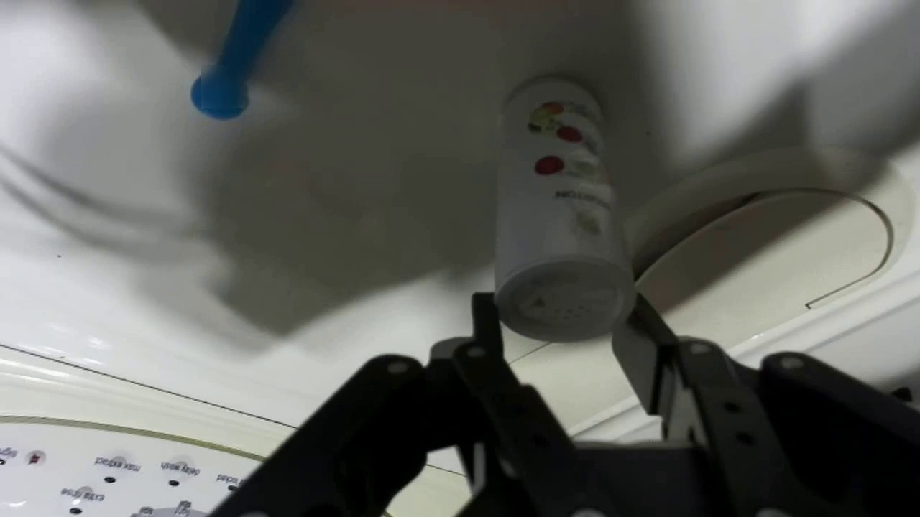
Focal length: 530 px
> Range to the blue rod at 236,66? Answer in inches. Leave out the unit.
7.2
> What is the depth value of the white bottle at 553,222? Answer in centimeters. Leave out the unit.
14.8
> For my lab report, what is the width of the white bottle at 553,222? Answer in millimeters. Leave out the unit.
36
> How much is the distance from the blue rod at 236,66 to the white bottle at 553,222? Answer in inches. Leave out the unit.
4.9
